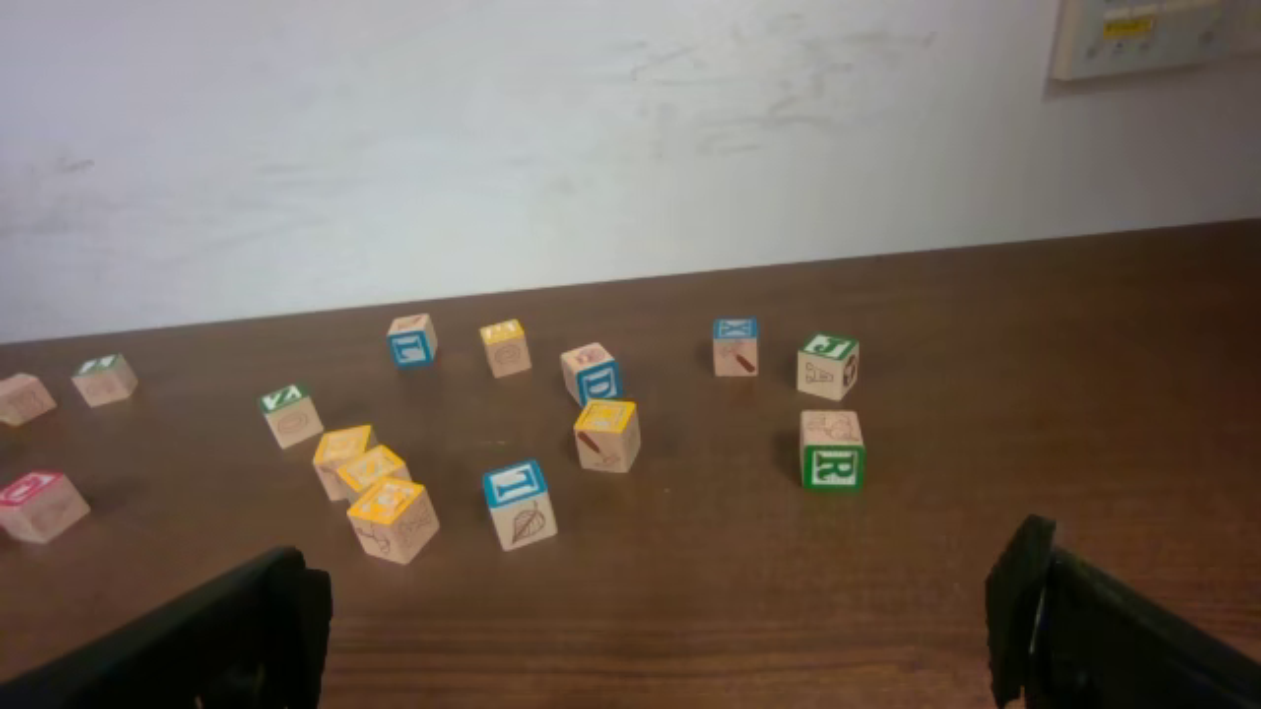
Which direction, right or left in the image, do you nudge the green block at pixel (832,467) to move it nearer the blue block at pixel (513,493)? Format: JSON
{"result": "left"}

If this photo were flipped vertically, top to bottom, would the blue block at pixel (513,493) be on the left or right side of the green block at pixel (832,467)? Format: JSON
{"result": "left"}

